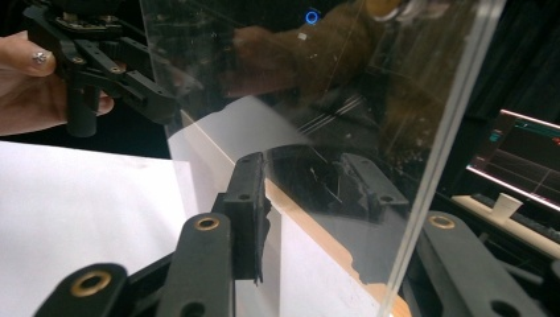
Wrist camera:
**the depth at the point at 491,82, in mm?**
2175 millimeters.

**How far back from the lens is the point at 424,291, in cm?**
6.5 centimeters.

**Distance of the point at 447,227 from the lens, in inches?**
2.6 inches.

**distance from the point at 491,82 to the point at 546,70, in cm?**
30.6 centimeters.

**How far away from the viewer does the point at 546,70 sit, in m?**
2.014 meters.

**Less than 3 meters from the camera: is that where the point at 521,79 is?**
Yes.

